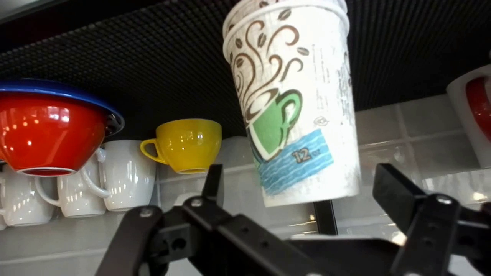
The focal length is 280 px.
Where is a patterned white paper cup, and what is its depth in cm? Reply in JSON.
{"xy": [299, 114], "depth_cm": 15.6}
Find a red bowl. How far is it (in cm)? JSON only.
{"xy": [50, 130], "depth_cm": 23.1}
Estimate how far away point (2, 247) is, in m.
0.550
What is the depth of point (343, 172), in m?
0.156
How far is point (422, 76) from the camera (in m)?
0.323
